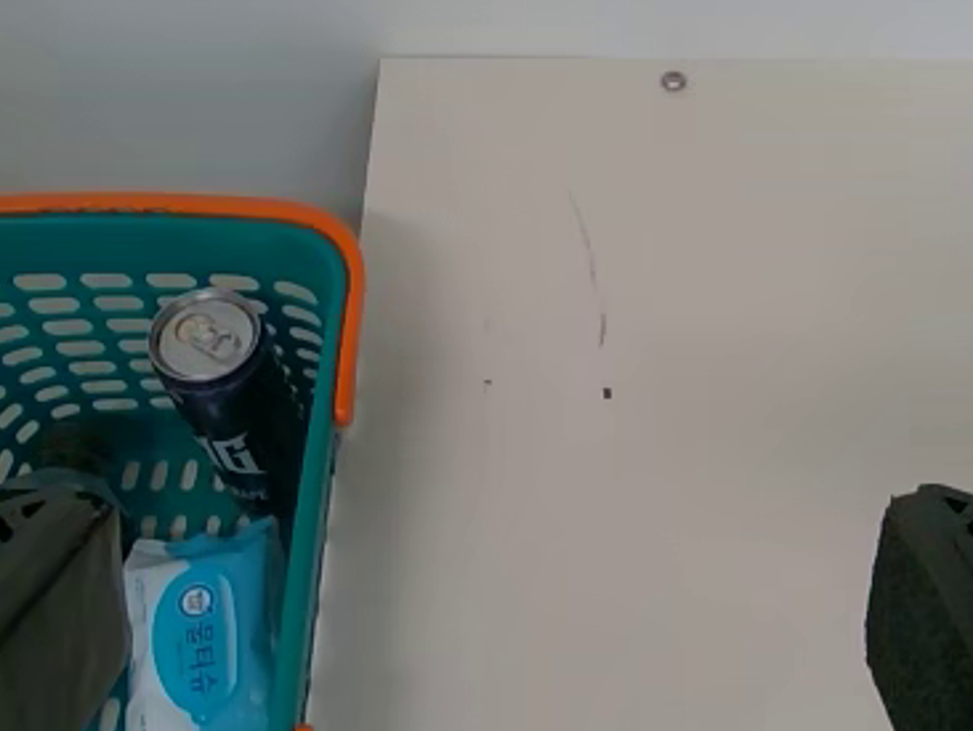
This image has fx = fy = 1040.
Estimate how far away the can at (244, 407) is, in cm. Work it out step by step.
Actual span ≈ 5.2 cm
Endpoints: (196, 431), (291, 384)
Span in the image = √((291 − 196)² + (431 − 384)²) = 106 px
Depth = focal length × actual span / span in the image = 1040 × 5.2 / 106 = 51.0 cm
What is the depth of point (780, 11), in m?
0.58
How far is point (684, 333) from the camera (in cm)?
51.8
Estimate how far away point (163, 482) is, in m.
0.63
